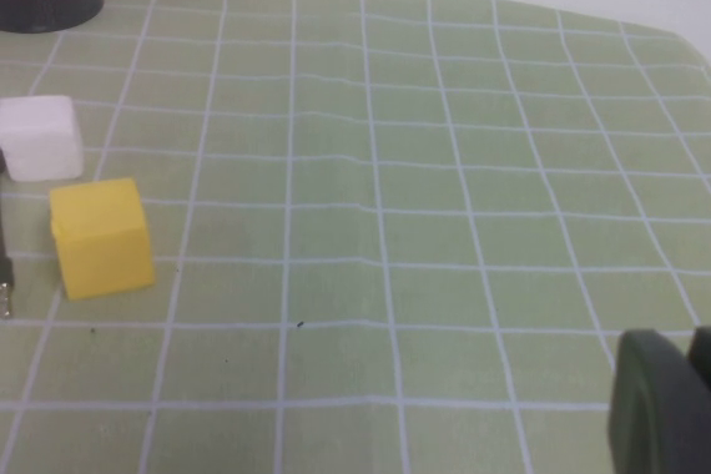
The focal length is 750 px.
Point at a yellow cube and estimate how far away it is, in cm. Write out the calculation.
Pixel: (101, 237)
Opposite edges: (90, 182), (112, 294)
Apparent size = sqrt((112 - 90)^2 + (294 - 182)^2) = 114 px
Real size ≈ 4.9 cm
Depth = focal length * real size / apparent size = 750 * 4.9 / 114 = 32.2 cm
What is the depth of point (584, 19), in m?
0.603
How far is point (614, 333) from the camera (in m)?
0.356
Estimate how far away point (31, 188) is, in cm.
37.5
